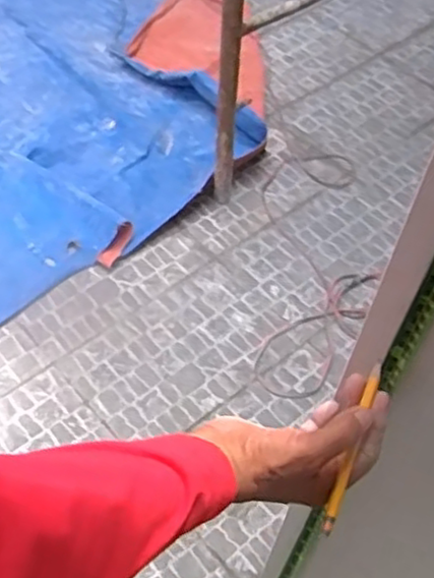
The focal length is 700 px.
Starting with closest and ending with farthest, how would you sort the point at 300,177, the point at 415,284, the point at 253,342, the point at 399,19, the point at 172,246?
1. the point at 415,284
2. the point at 253,342
3. the point at 172,246
4. the point at 300,177
5. the point at 399,19

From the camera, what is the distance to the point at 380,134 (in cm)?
204.5

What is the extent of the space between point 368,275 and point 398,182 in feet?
1.224

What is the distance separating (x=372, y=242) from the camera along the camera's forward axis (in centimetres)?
177.6

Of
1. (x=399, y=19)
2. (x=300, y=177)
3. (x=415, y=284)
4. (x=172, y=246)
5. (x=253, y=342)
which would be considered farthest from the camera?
(x=399, y=19)

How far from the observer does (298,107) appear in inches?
83.28

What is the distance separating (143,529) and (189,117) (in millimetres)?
1794

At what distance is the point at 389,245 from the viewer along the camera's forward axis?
5.778 ft

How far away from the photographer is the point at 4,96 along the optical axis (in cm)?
212.0

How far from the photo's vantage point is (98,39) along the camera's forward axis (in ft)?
7.747

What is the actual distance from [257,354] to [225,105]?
58.0 cm

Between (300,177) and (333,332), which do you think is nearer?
(333,332)

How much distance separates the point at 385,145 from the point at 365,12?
2.517ft

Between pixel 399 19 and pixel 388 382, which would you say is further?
pixel 399 19

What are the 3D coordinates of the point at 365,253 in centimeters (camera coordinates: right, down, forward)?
(36.7, -8.6, 174.6)

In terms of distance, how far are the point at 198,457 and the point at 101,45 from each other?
83.47 inches

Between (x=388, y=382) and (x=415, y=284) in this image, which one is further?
(x=388, y=382)

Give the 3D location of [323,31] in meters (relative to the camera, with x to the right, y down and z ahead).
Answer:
(0.359, -0.867, 2.428)

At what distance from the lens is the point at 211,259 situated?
172.4 centimetres

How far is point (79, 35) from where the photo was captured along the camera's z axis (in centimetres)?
241.8

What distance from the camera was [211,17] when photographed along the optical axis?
2462mm

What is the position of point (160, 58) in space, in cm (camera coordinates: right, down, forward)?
(-18.5, -74.1, 229.9)

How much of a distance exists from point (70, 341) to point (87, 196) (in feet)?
1.337
